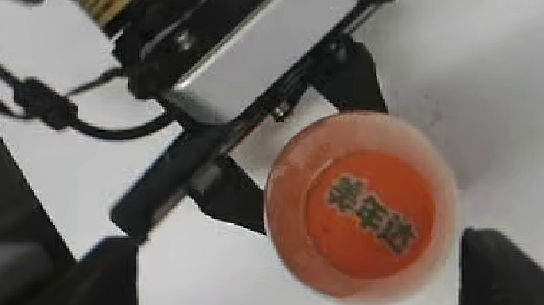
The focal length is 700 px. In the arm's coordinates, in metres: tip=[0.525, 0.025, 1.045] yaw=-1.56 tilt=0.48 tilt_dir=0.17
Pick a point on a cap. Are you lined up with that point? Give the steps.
Cap: at (365, 202)
Where the gripper would land: (315, 258)
Error right in the picture ≈ 0.012 m
Error up in the picture ≈ 0.013 m
Picture right, in the arm's axes = (cos(yaw), sin(yaw)) = (cos(-1.56), sin(-1.56)) = (0.011, -1.000)
Picture up, in the arm's axes = (-sin(yaw), cos(yaw)) = (1.000, 0.011)
Move = error right × picture right + error up × picture up = 0.012 × (0.011, -1.000) + 0.013 × (1.000, 0.011) = (0.013, -0.012) m
New position = tip + move = (0.525, 0.025) + (0.013, -0.012) = (0.538, 0.013) m
Distance to move = √(0.013² + (-0.012)²) = 0.018 m
Lined up (within 0.02 m)? 0.018 < 0.02, so yes
